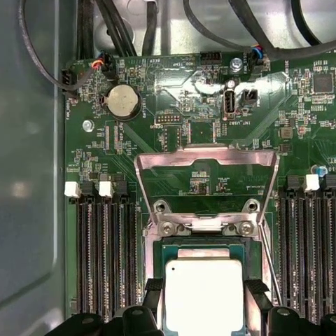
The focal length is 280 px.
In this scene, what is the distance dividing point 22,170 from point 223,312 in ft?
0.419

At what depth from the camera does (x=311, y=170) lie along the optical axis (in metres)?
0.161

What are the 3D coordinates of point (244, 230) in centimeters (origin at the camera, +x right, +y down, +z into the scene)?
(4.5, 3.7, 15.9)

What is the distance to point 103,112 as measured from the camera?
180 mm

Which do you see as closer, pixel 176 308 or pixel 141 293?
pixel 176 308

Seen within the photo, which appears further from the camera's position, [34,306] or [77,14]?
[77,14]

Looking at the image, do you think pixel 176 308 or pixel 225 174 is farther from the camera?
pixel 225 174

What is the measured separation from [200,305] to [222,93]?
123mm

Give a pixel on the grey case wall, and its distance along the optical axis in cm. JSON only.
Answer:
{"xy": [8, 176], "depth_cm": 13.6}

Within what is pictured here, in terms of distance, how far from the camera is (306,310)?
15.6cm

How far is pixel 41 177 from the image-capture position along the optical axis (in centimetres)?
16.2

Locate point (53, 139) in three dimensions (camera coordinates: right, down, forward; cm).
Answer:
(-7.1, -1.8, 17.5)

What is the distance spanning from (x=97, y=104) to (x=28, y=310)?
124 mm

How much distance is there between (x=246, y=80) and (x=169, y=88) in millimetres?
48

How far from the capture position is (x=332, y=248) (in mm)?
155

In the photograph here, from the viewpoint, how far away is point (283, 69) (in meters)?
0.166

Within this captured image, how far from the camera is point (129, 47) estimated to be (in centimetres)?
19.2

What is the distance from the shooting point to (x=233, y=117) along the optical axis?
16.9 centimetres

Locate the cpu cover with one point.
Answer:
(204, 159)
